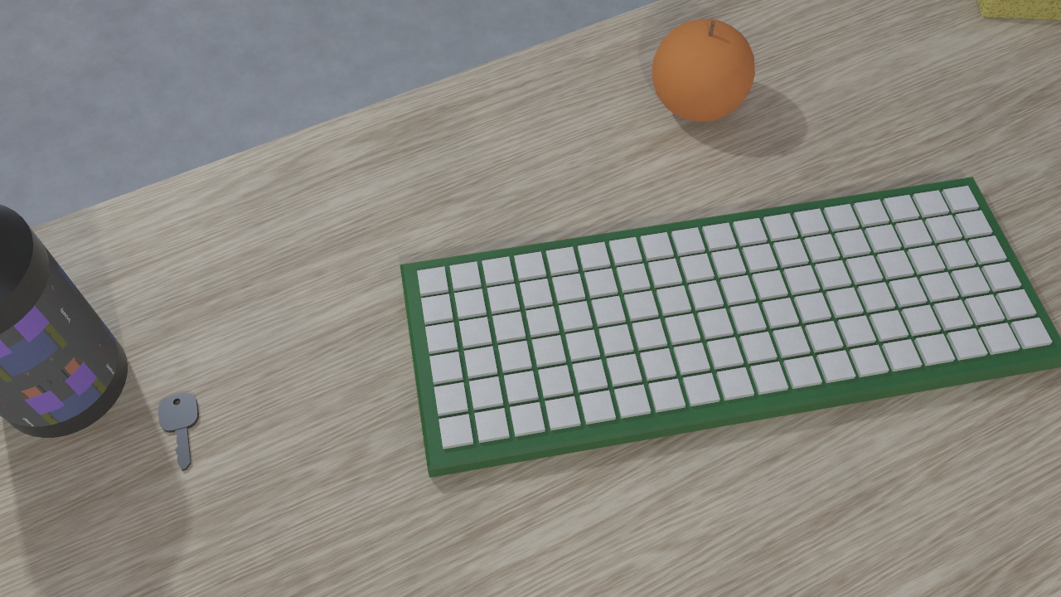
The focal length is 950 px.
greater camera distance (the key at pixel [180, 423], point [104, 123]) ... Point [104, 123]
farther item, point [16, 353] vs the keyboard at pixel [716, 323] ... The keyboard at pixel [716, 323]
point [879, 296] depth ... 21 inches
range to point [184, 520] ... 19 inches
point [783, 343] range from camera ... 21 inches
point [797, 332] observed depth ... 21 inches
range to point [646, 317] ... 21 inches
